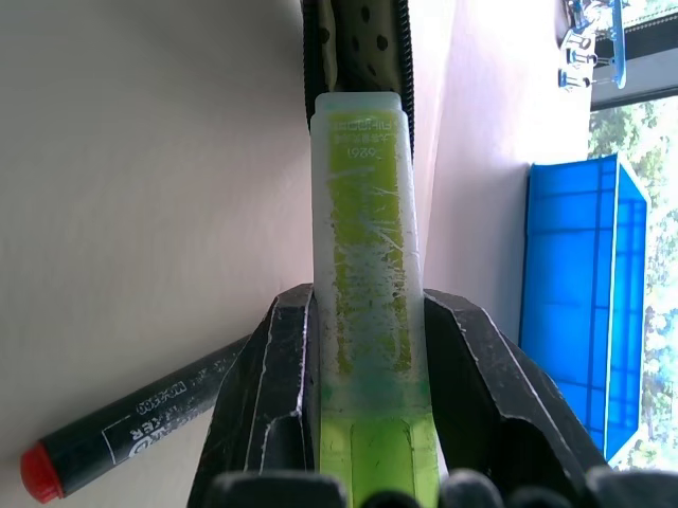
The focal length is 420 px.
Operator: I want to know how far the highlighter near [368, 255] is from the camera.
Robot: About 8.8 centimetres.
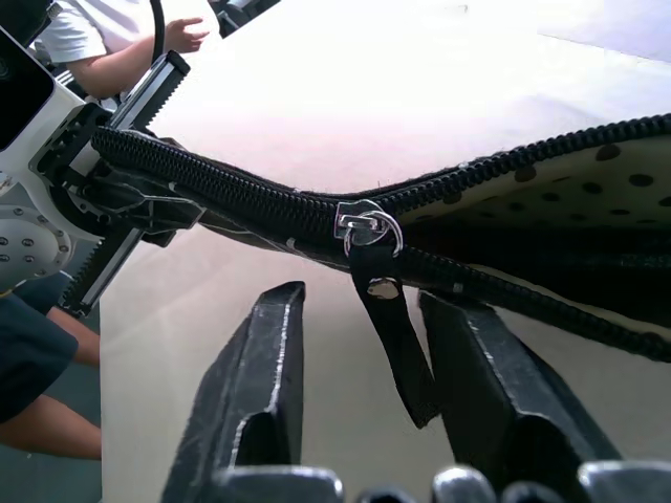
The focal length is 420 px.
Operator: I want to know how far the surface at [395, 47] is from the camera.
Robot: About 36.5 centimetres.
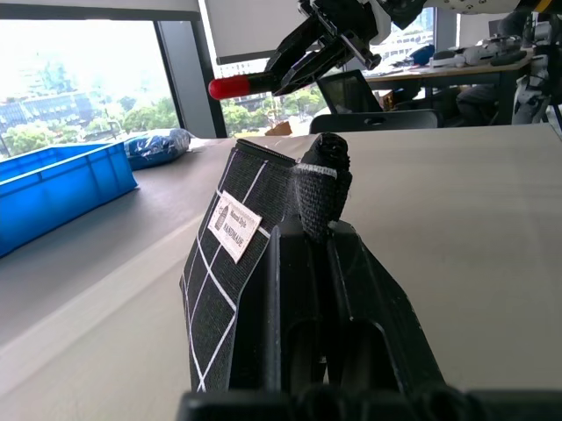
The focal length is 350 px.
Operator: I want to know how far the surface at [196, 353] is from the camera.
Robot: About 17.0 centimetres.
